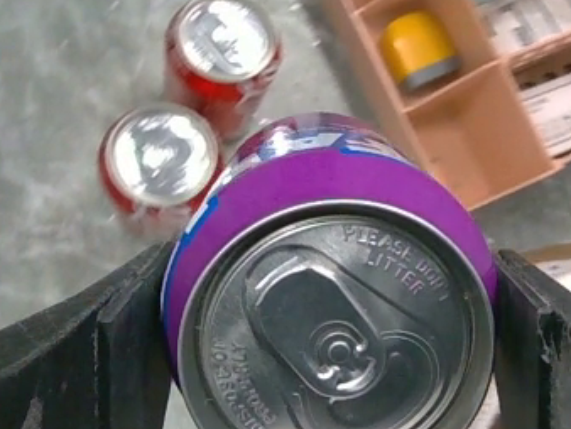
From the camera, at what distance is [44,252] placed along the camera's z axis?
0.45 m

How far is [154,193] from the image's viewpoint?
0.35 metres

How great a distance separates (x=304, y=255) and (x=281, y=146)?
0.03 meters

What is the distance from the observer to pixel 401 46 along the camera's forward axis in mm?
462

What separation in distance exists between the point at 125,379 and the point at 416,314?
4.8 centimetres

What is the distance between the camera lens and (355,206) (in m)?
0.11

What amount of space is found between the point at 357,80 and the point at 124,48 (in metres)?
0.17

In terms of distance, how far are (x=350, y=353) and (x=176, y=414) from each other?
1.155 ft

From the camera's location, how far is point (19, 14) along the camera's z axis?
1.532 ft

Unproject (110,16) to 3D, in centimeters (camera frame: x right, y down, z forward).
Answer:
(-12.2, -14.0, 47.8)

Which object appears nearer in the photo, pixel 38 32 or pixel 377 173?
pixel 377 173

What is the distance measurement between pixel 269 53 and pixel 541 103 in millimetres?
230

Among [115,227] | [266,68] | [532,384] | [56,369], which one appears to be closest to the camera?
[56,369]

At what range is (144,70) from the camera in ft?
1.56

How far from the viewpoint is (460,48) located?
460mm

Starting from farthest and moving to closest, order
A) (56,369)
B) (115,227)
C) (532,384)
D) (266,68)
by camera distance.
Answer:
(115,227) > (266,68) > (532,384) > (56,369)

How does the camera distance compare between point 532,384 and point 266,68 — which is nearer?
point 532,384

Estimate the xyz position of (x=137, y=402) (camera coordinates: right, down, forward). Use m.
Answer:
(-0.023, 0.030, 0.110)

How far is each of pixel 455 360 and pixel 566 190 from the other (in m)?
0.45

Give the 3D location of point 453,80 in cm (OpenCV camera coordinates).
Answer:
(12.4, -9.9, 47.6)

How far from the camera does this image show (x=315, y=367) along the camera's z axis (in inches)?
4.52

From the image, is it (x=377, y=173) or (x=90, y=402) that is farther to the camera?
(x=377, y=173)

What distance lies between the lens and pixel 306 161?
119mm
